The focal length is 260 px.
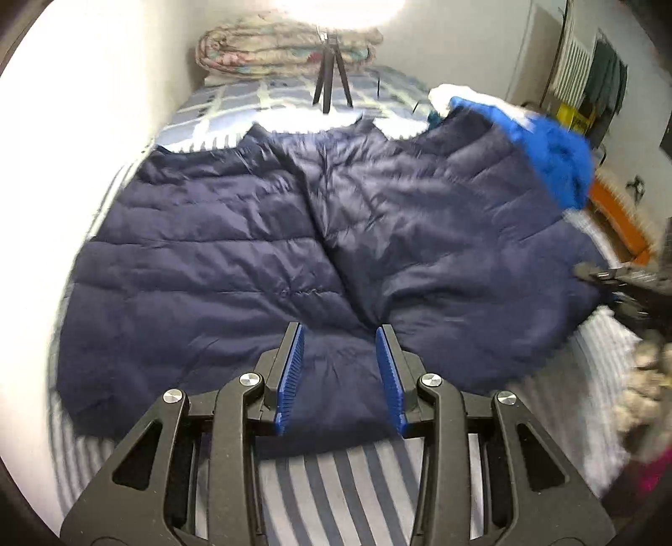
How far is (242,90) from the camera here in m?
0.667

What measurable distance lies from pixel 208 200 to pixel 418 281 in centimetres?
23.1

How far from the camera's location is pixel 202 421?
0.060m

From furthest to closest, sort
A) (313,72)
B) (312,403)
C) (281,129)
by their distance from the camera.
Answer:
(313,72)
(281,129)
(312,403)

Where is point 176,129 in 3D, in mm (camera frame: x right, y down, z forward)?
(-401, -338, 483)

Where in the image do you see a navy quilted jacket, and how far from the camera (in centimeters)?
(261,234), 23.0 centimeters

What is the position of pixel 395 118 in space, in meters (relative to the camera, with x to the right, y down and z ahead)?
(0.138, -0.350, 0.534)

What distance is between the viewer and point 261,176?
0.941ft

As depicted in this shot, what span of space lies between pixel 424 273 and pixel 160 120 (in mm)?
812

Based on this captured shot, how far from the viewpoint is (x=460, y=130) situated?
1.003 ft

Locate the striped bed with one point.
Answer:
(336, 495)

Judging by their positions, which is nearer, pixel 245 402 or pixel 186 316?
pixel 245 402

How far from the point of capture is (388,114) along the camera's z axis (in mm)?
547

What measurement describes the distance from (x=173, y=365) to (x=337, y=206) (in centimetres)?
20.6

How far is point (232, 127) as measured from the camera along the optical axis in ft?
1.486

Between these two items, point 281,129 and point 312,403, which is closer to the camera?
point 312,403

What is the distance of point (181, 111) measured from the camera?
1.897ft

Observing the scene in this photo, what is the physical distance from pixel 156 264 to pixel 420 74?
1.806m

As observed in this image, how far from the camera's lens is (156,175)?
0.905ft
